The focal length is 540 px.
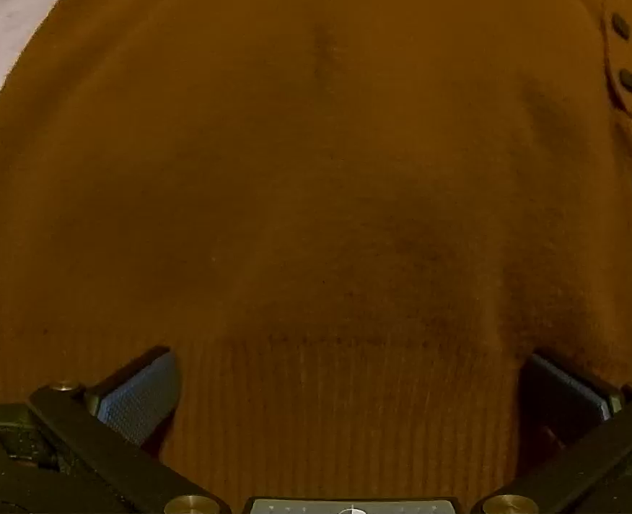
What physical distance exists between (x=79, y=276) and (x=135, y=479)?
0.308 ft

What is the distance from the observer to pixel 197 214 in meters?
0.15

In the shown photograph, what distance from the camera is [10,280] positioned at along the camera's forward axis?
0.490 ft

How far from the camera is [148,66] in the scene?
0.17m

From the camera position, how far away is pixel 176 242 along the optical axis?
0.15m

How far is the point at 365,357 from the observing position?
0.13 m

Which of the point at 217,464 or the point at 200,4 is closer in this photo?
the point at 217,464

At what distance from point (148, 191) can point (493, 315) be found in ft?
0.34

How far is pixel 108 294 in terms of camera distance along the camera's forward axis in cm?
14.6

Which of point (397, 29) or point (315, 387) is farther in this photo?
point (397, 29)

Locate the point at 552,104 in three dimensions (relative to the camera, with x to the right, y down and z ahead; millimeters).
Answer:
(73, -47, 152)

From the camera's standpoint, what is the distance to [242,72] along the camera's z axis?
165mm

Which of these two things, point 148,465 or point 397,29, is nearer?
point 148,465

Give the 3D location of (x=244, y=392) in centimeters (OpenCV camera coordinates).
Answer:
(-1.8, 3.4, 13.4)

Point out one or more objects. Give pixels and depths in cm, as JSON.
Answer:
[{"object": "rust-brown knitted cardigan", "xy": [349, 107], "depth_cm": 15.6}]

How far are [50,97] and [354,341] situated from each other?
0.14 m

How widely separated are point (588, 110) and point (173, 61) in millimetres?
137

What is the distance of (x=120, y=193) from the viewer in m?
0.15
